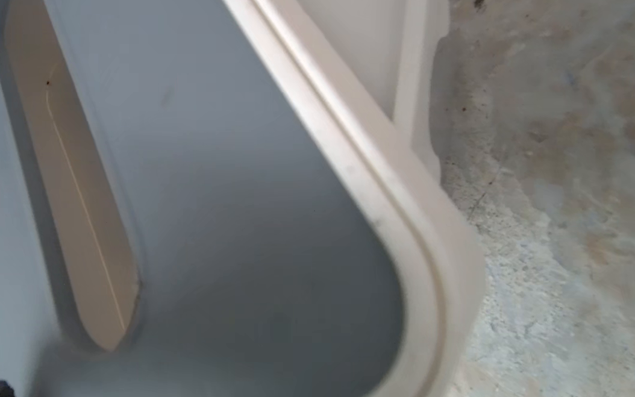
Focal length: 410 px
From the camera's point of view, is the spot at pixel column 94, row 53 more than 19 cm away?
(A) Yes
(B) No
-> B
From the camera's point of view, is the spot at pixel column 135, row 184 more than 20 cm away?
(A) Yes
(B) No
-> B
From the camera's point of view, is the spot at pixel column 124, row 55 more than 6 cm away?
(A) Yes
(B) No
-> A
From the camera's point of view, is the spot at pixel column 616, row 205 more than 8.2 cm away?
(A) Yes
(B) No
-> A
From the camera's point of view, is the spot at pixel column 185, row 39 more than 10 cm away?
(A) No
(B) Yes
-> A
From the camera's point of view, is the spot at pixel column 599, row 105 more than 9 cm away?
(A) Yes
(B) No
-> A
